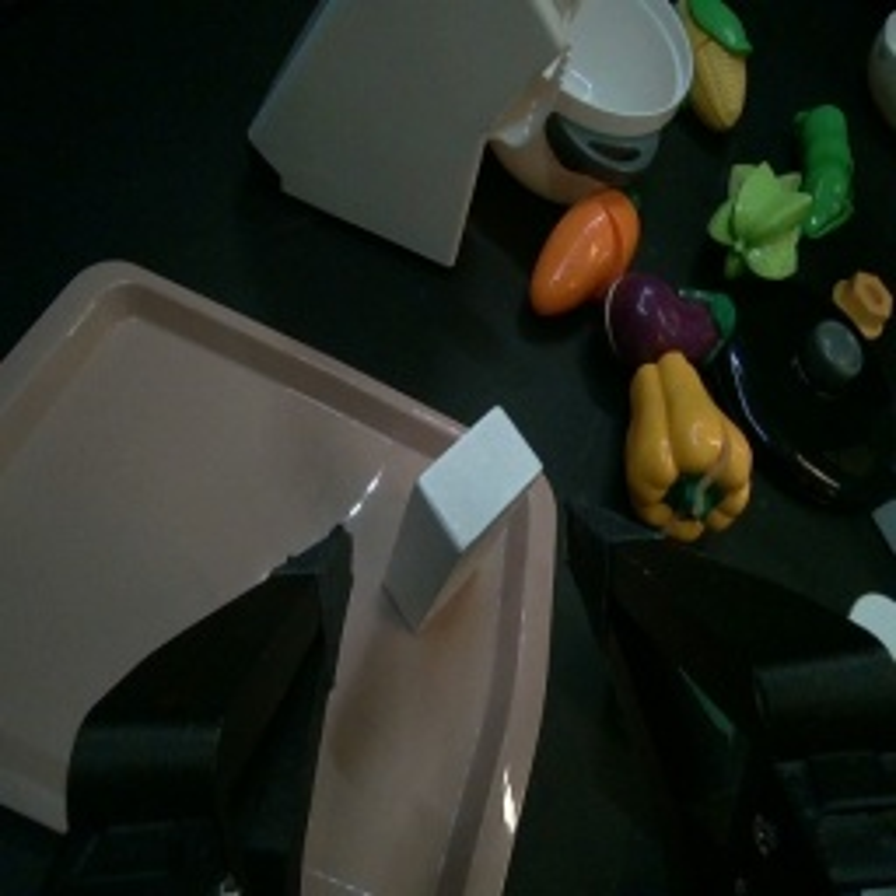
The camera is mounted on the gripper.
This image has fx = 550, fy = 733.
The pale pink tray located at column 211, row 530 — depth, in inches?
The camera is 8.5 inches from the pale pink tray located at column 211, row 530.
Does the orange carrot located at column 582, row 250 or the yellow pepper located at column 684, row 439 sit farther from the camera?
The orange carrot is further.
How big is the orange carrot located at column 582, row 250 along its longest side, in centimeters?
Estimated 7.1 centimeters.
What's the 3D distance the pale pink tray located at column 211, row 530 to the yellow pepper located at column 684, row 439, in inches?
Estimated: 7.6 inches.
